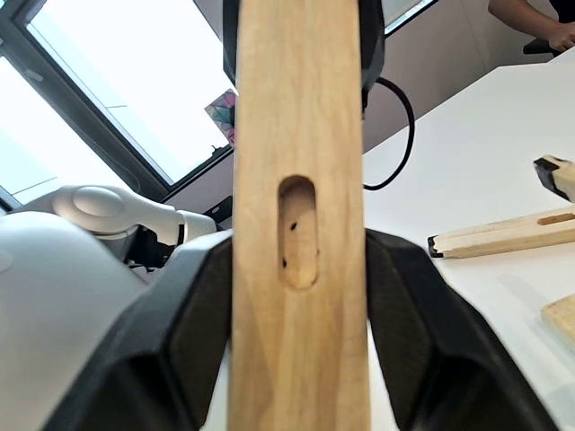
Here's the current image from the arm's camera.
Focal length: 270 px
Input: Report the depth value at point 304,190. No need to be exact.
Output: Looks like 9 cm.
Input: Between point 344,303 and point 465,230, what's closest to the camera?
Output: Point 344,303.
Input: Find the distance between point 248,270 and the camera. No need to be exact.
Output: Close to 8 cm.
